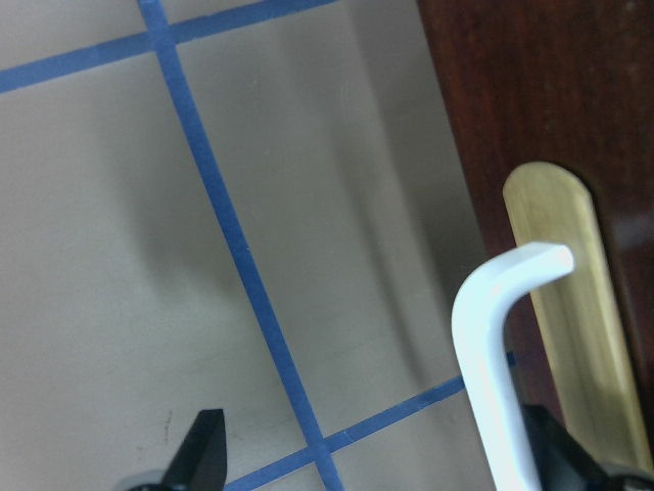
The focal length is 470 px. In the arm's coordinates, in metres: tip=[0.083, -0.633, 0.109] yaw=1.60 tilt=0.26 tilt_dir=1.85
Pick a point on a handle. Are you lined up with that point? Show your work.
Handle: at (521, 270)
Where the gripper would land: (304, 339)
Offset right in the image ≈ 0.036 m
Offset up in the image ≈ 0.051 m
Image right, in the arm's axes = (cos(yaw), sin(yaw)) = (cos(1.60), sin(1.60)) = (-0.029, 1.000)
Image up, in the arm's axes = (-sin(yaw), cos(yaw)) = (-1.000, -0.029)
Move = offset right × image right + offset up × image up = 0.036 × (-0.029, 1.000) + 0.051 × (-1.000, -0.029) = (-0.052, 0.035) m
Goal = tip + move = (0.083, -0.633) + (-0.052, 0.035) = (0.031, -0.598) m
Distance to move = √((-0.052)² + 0.035²) = 0.063 m
Lined up (within 0.02 m)? 0.063 ≥ 0.02, so no
